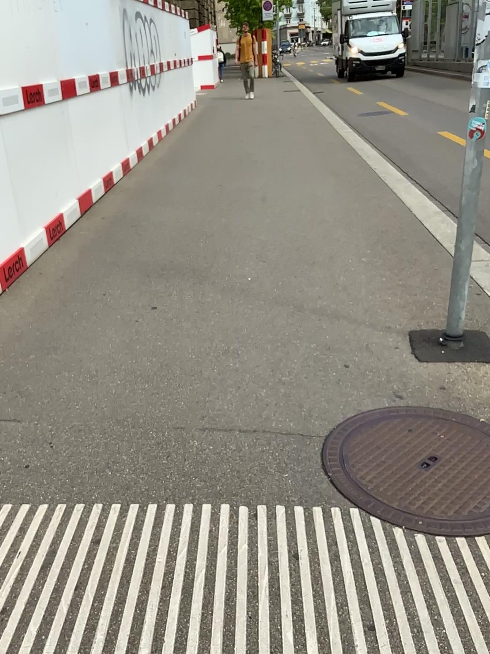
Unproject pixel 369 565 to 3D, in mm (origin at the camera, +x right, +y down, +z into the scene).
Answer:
(360, 688, 1911)

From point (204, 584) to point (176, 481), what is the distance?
500 millimetres

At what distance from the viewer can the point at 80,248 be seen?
4.89 meters

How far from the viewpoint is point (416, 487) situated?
2242mm

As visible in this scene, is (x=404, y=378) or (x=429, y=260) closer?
(x=404, y=378)

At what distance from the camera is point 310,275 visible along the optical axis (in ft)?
13.7

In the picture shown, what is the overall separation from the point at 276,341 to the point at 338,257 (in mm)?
1374

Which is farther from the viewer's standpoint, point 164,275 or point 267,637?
point 164,275

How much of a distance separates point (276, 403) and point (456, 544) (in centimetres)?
97

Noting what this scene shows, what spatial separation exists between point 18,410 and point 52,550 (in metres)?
0.91

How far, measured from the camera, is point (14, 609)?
5.75 feet

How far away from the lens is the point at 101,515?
2.11 metres

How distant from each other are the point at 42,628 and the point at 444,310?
2.58 meters

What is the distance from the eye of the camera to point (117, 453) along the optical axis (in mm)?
2446

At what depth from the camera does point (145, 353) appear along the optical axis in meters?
3.22

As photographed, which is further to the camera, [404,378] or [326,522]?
[404,378]

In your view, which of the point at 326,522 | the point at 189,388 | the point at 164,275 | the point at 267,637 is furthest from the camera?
the point at 164,275

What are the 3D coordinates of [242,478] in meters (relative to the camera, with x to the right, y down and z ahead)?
(-0.01, 0.53, 2.30)

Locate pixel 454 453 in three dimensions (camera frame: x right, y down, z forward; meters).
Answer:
(0.76, 0.46, 2.42)

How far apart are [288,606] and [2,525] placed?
37.2 inches

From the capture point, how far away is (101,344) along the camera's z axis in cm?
333

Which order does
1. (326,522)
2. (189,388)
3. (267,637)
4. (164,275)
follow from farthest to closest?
(164,275) > (189,388) > (326,522) > (267,637)

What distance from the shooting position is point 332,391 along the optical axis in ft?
9.33
